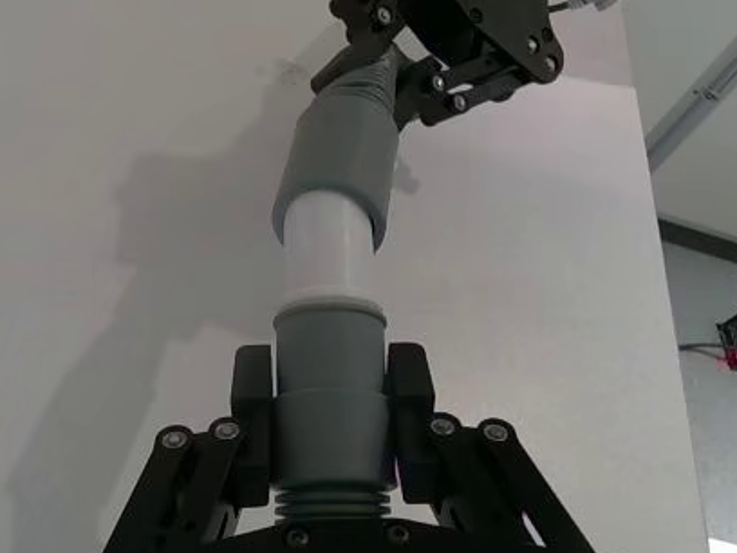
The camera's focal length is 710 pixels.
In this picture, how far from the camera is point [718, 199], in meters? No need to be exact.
~1.56 meters
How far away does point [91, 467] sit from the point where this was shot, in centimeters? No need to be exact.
~23 centimeters
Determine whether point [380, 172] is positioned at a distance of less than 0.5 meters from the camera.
yes
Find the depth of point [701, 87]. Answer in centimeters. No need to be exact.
~133 centimeters
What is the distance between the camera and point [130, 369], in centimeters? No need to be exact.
~26 centimeters
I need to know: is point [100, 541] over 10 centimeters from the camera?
yes
